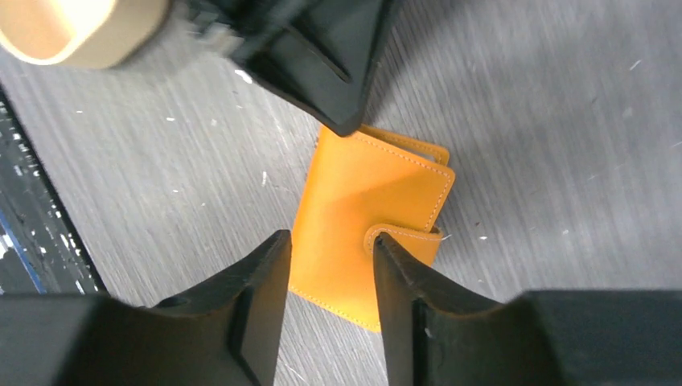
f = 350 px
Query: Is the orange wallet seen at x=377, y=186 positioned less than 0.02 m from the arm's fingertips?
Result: No
